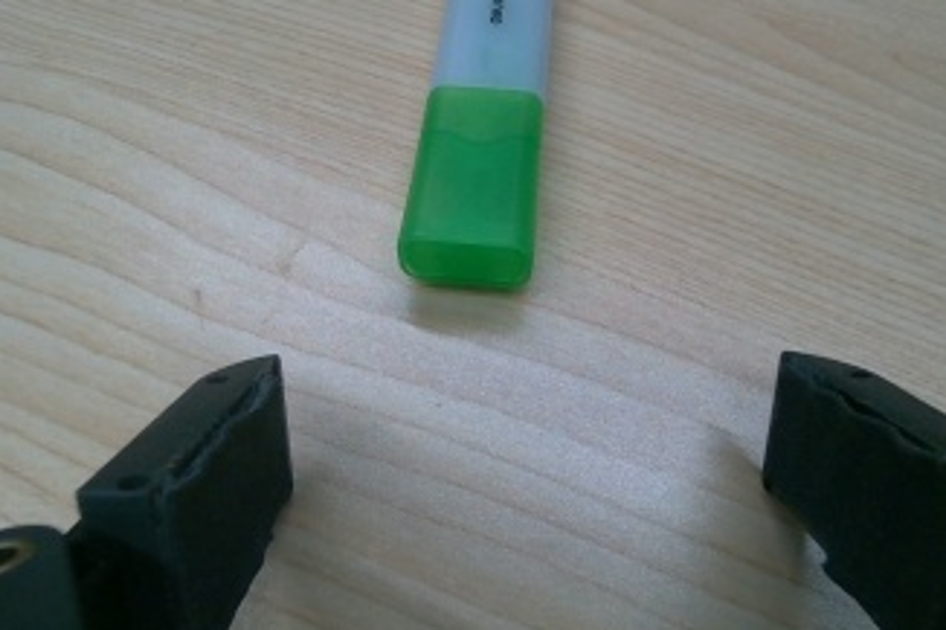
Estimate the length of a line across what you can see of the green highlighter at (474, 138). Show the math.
Actual span ~ 2.3 cm
Endpoints: (421, 134), (539, 143)
Apparent span = sqrt((539 - 421)**2 + (143 - 134)**2) = 118 px
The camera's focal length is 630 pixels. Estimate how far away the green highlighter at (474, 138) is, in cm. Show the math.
Distance from the camera = focal length * actual span / apparent span = 630 * 2.3 / 118 = 12.3 cm
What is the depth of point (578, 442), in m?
0.11
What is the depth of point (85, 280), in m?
0.12
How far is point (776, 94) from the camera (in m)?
0.15
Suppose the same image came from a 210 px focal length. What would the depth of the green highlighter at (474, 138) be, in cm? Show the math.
Distance from the camera = focal length * actual span / apparent span = 210 * 2.3 / 118 = 4.1 cm
